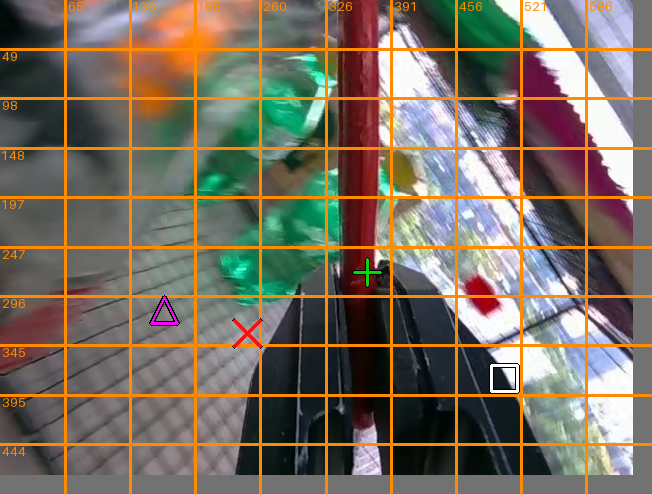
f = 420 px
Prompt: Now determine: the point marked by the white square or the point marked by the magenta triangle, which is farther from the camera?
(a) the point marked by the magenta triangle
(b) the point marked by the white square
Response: (a)

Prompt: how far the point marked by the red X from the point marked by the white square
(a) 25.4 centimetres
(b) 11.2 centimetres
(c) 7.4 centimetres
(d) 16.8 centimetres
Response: (a)

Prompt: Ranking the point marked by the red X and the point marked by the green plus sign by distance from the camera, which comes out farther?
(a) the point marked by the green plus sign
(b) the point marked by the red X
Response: (b)

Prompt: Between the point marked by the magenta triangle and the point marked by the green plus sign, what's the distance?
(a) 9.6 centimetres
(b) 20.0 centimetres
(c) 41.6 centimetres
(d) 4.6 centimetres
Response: (b)

